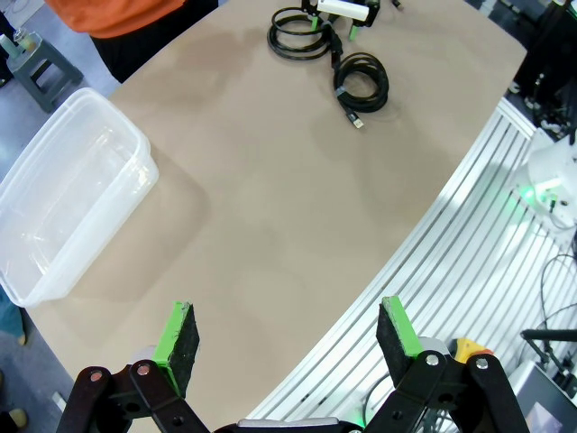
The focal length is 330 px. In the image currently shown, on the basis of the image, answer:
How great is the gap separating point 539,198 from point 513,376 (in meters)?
0.418

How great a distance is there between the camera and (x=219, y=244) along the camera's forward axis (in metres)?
0.490

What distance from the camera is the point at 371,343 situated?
588 millimetres

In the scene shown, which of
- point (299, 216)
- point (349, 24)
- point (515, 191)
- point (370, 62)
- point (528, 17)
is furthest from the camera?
point (528, 17)

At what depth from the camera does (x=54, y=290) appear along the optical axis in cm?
41.4

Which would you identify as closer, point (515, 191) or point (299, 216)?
point (299, 216)

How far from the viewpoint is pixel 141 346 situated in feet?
1.492

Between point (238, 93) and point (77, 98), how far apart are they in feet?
0.936

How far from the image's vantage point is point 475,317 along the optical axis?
59.3cm

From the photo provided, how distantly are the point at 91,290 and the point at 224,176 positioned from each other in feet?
0.983

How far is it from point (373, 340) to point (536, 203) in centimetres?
51.6

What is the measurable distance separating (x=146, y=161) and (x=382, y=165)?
14.35 inches

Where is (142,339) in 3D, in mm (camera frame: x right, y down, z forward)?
(-227, 183, 457)

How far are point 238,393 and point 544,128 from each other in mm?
2042

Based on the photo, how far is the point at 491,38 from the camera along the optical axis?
585 mm

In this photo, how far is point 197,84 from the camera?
1.829 ft

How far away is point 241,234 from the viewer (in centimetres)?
49.2

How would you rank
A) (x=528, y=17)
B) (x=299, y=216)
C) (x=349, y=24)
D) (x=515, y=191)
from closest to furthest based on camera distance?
(x=299, y=216), (x=349, y=24), (x=515, y=191), (x=528, y=17)

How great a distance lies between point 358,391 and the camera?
1.866ft

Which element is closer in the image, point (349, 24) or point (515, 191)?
point (349, 24)

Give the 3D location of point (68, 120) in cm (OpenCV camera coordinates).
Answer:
(-37.2, -17.3, 44.7)

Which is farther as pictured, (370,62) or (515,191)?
(515,191)

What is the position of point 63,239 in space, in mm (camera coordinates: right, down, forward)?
(-401, 30, 489)
